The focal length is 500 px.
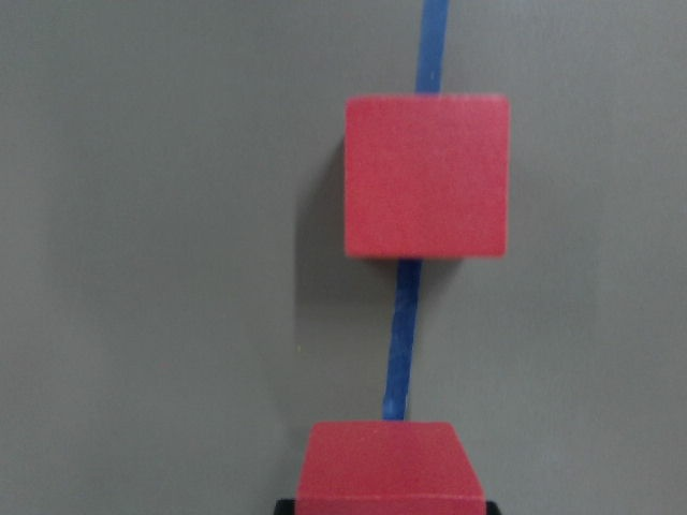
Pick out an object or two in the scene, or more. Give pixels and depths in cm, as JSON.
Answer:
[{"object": "held block", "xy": [389, 462], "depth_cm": 14.0}]

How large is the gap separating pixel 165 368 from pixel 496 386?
0.138 meters

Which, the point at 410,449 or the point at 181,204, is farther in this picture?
the point at 181,204

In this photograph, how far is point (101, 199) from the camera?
0.206m

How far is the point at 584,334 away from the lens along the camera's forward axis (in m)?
0.200

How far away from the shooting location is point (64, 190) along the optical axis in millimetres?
206

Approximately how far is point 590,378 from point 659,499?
0.194 ft

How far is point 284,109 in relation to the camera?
0.200 meters

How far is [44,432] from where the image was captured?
0.214m

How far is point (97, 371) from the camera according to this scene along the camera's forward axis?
0.211 m

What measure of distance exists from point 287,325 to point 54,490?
127 millimetres

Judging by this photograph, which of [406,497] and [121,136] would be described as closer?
[406,497]

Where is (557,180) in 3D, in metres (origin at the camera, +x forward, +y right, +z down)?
(0.197, 0.085, -0.030)

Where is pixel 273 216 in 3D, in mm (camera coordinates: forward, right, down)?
(203, -29, -16)

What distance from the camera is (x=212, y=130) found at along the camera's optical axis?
202 millimetres

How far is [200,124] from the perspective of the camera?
0.202 metres

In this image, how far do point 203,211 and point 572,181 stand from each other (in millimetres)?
150

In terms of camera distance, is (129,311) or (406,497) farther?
(129,311)
